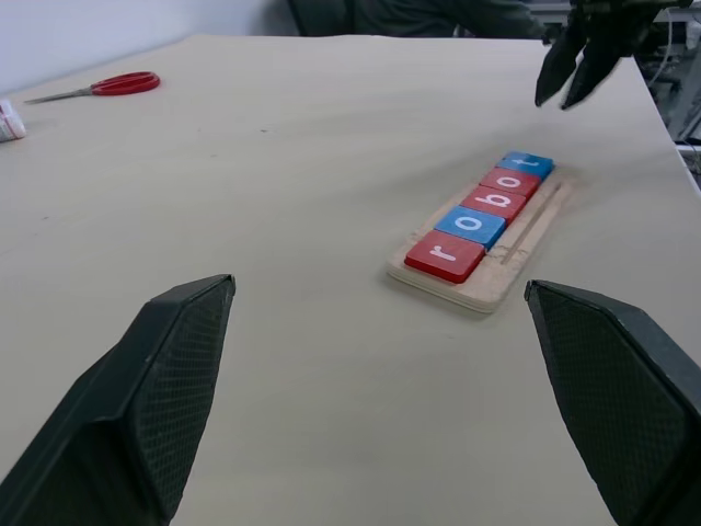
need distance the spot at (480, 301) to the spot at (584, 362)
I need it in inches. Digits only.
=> 4.1
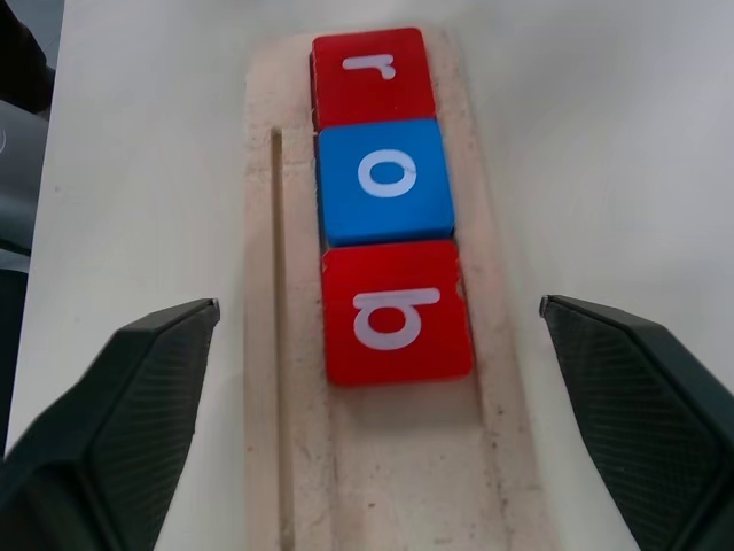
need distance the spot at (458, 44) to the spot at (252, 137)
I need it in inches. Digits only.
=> 2.7
